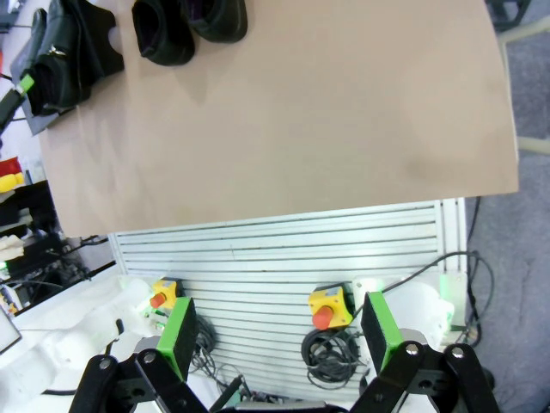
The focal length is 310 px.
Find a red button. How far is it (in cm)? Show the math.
Location: (323, 316)
Edges: (318, 328), (327, 306)
Size in pixels = √((327 − 318)² + (328 − 306)²) = 24 px
True size ≈ 4.8 cm
Distance from the camera = focal length × true size ÷ size in pixels = 310 × 4.8 ÷ 24 = 62.0 cm
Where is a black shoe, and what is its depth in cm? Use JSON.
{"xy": [220, 21], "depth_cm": 37.7}
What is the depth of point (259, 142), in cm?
49.3
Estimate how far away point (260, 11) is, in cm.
42.3
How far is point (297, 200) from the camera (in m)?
0.50
